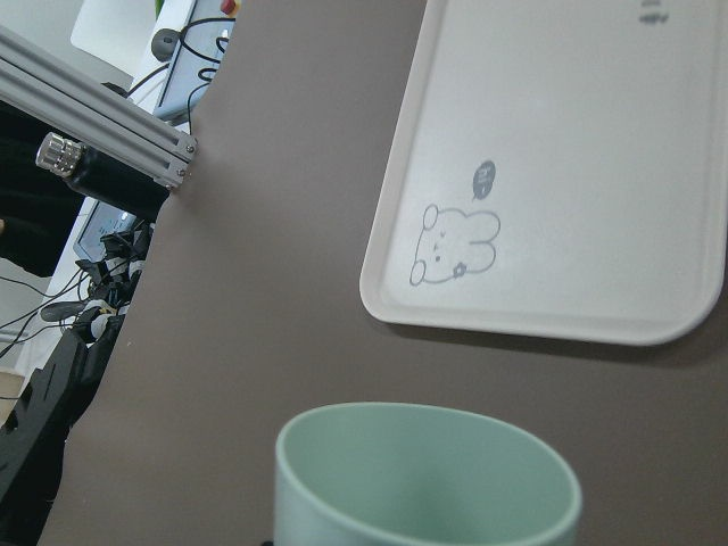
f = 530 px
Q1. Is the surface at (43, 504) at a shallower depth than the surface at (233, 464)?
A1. no

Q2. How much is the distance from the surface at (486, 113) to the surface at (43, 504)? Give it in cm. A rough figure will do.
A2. Estimated: 68 centimetres.

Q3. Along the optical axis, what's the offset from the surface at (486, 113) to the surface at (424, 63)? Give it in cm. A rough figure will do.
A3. The surface at (424, 63) sits 6 centimetres further back.

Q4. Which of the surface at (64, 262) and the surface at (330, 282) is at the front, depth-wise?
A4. The surface at (330, 282), it seems.

